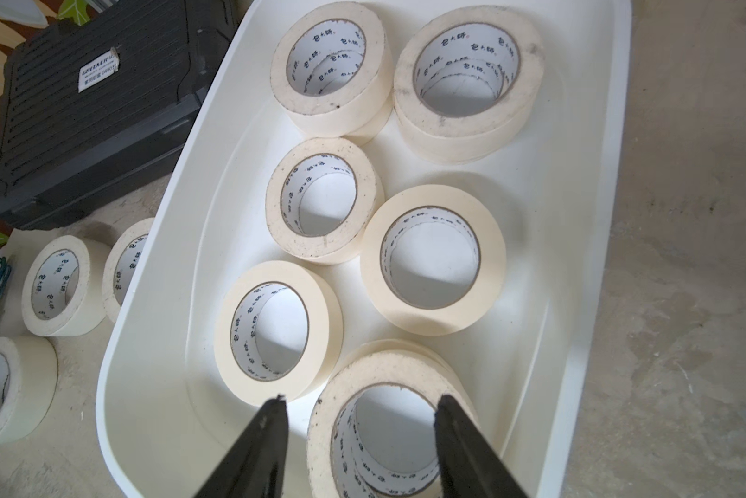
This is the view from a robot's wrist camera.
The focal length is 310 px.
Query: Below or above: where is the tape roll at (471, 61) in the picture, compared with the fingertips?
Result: above
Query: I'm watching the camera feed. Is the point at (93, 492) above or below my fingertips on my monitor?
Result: below
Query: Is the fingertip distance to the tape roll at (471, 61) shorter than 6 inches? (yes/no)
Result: no
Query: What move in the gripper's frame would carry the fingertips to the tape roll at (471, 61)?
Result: 4.3 inches to the right, 3.7 inches up, 11.2 inches forward
